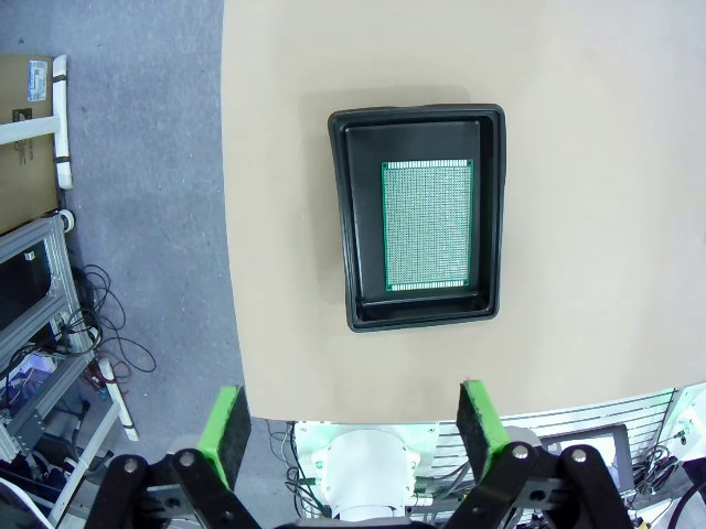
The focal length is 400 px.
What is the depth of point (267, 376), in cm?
41.7
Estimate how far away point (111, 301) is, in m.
1.391
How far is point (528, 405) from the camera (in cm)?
43.8
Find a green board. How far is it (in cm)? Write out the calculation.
Position in the image: (427, 193)
Edges: (384, 226), (471, 223)
Span in pixels = sqrt((471 - 384)^2 + (226 - 223)^2) = 87 px
Real span ≈ 8.0 cm
Distance from the camera = focal length * real span / span in pixels = 400 * 8.0 / 87 = 36.8 cm
